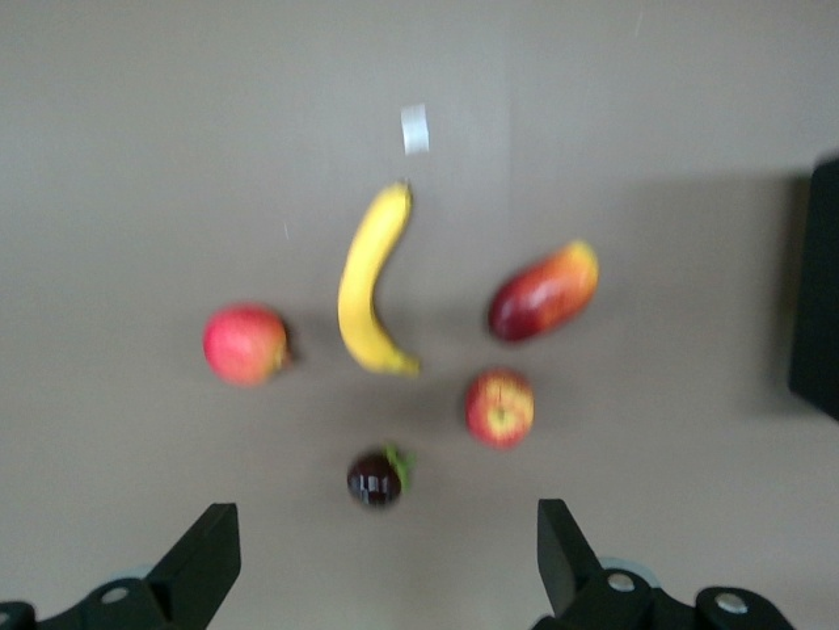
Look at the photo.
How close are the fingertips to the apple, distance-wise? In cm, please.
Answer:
My estimate: 34.3 cm.
